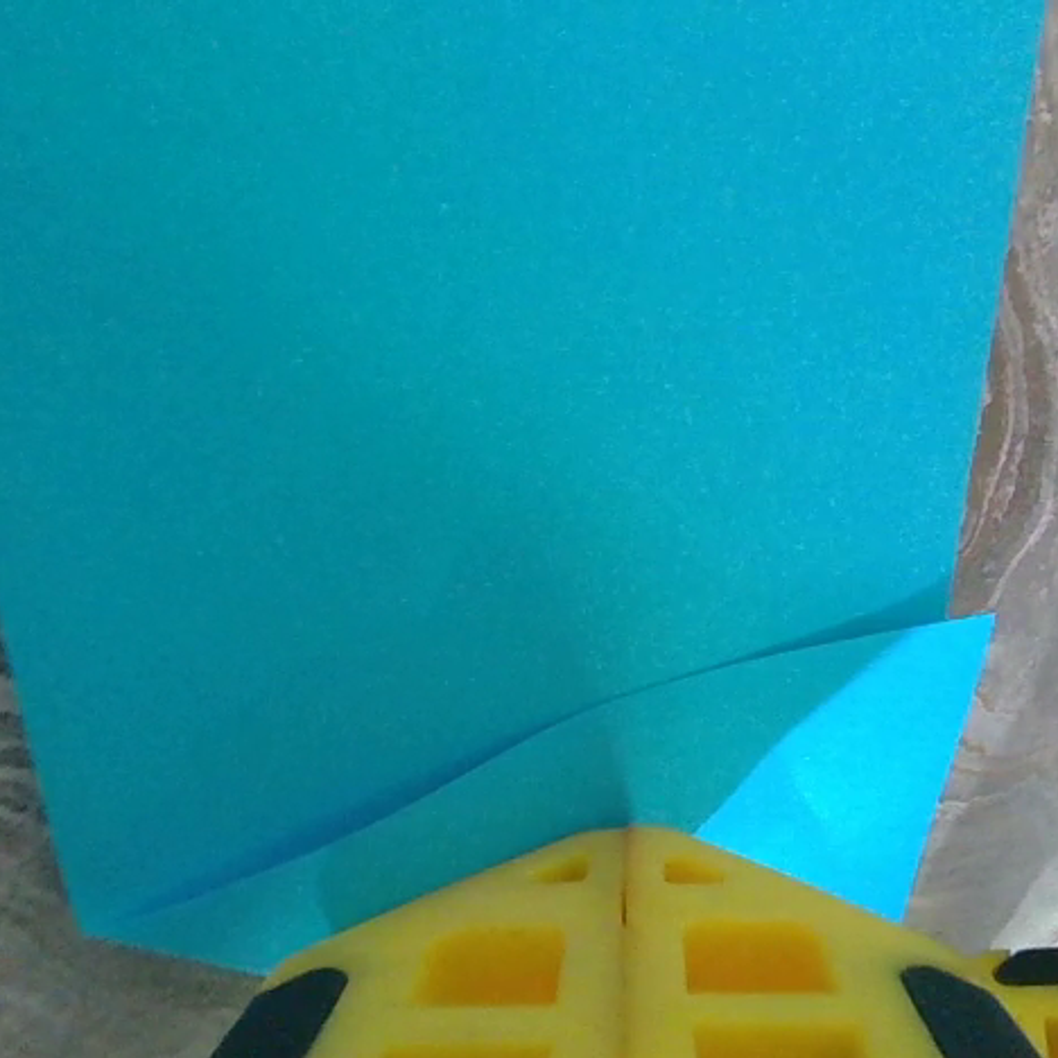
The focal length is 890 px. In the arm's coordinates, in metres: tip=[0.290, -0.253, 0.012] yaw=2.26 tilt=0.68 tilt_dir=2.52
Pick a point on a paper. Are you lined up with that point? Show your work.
Paper: at (457, 410)
Going straight down, the gripper lands at: (609, 872)
Gap right in the image ≈ -0.016 m
Gap up in the image ≈ 0.050 m
Image right, in the arm's axes = (cos(yaw), sin(yaw)) = (cos(2.26), sin(2.26)) = (-0.636, 0.772)
Image up, in the arm's axes = (-sin(yaw), cos(yaw)) = (-0.772, -0.636)
Move = gap right × image right + gap up × image up = -0.016 × (-0.636, 0.772) + 0.050 × (-0.772, -0.636) = (-0.028, -0.044) m
New position = tip + move = (0.290, -0.253) + (-0.028, -0.044) = (0.262, -0.297) m
Distance to move = √((-0.028)² + (-0.044)²) = 0.052 m
Lined up (within 0.02 m)? 0.052 ≥ 0.02, so no
